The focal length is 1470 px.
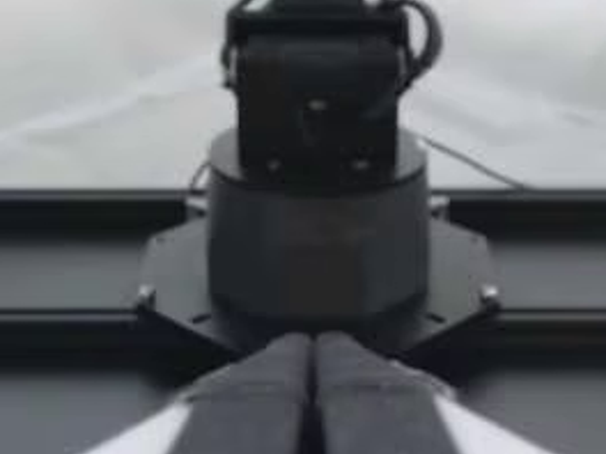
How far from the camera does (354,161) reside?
72.1 centimetres

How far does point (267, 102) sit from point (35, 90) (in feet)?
1.287

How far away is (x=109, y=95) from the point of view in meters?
1.058

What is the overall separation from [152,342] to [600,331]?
0.239 meters

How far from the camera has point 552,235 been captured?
905mm

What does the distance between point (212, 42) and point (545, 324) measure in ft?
1.288

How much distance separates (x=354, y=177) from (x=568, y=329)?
149mm

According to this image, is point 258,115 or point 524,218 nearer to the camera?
point 258,115

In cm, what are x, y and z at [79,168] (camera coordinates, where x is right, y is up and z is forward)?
(-15.5, 4.0, 102.3)

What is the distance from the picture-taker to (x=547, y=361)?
76.7cm

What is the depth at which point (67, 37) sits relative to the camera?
40.71 inches

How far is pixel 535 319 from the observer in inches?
30.82

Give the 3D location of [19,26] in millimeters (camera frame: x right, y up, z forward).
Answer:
(-195, 138, 1020)

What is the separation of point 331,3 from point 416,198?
0.133 meters

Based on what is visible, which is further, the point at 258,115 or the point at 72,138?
the point at 72,138

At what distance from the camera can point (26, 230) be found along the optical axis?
0.919 metres

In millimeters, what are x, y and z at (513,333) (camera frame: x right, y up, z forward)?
(113, -57, 783)

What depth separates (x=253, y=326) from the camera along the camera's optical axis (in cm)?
75.8

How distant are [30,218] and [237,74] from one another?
286 mm

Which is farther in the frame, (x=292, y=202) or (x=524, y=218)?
(x=524, y=218)

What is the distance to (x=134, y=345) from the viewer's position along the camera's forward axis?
2.575 ft
